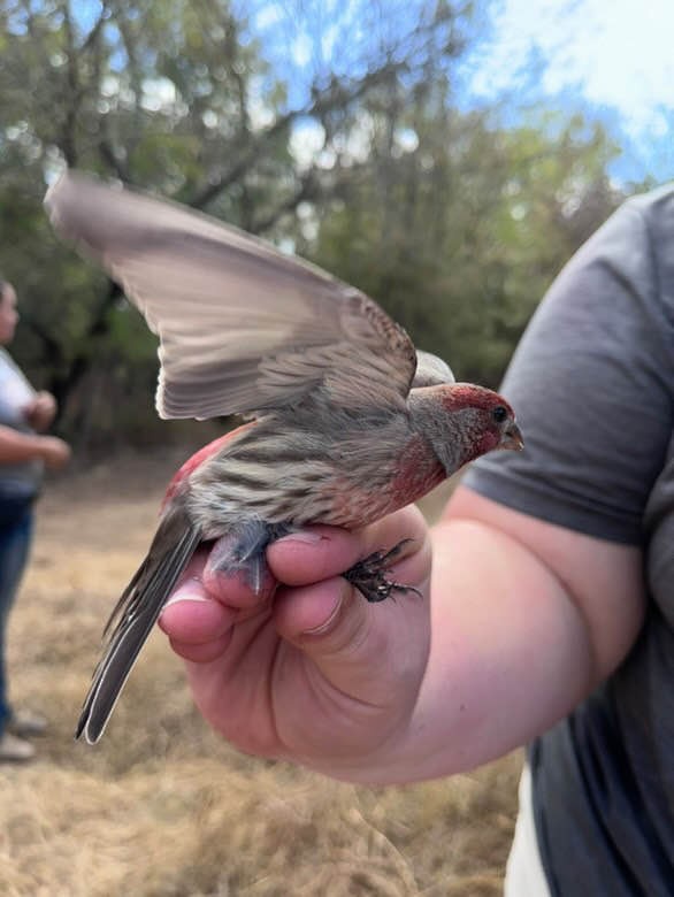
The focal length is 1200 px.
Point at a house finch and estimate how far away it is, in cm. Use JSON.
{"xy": [280, 380], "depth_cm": 28.6}
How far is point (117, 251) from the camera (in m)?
0.245
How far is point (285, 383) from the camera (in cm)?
28.8
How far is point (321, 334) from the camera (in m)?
0.274
